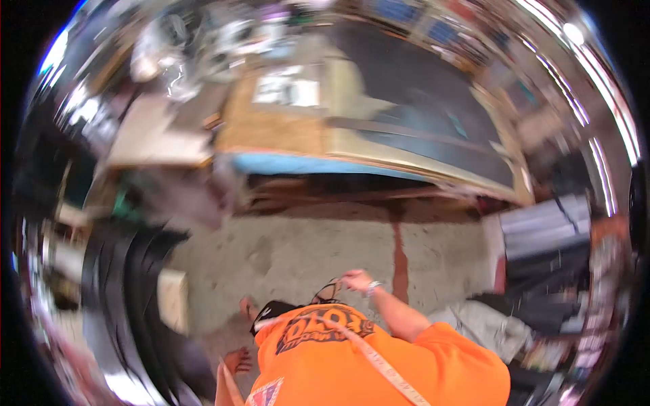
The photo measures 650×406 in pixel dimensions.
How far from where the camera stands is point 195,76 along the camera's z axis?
62.6 centimetres

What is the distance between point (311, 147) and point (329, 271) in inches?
37.38

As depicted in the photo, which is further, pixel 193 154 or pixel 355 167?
pixel 355 167

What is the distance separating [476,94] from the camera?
1232 millimetres

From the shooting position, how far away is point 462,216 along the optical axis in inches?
73.70

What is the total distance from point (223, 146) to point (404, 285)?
1599 mm

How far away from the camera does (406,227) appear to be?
1.666m

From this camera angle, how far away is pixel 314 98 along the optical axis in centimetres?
72.0

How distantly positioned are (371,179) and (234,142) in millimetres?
795

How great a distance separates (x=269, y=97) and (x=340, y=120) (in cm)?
27.9

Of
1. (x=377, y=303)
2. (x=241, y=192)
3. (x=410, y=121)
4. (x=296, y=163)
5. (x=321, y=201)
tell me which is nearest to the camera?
(x=377, y=303)

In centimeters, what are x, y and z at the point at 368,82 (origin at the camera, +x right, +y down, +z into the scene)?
(27.0, -84.7, 116.3)

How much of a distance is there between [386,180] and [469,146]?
0.570m

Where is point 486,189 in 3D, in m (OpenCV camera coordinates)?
(1.000, -0.133, 1.028)

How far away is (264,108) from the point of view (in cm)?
65.2

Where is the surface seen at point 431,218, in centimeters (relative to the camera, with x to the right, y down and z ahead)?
(97.0, 7.4, 176.5)

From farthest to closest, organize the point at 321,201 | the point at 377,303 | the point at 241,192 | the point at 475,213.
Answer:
the point at 475,213 > the point at 321,201 > the point at 241,192 > the point at 377,303

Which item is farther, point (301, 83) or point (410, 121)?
point (410, 121)

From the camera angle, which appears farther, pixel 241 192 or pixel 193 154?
pixel 241 192

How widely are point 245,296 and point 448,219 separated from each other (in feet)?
6.244

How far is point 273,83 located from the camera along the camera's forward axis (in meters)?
0.688

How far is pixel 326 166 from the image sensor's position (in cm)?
73.9

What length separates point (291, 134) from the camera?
650mm
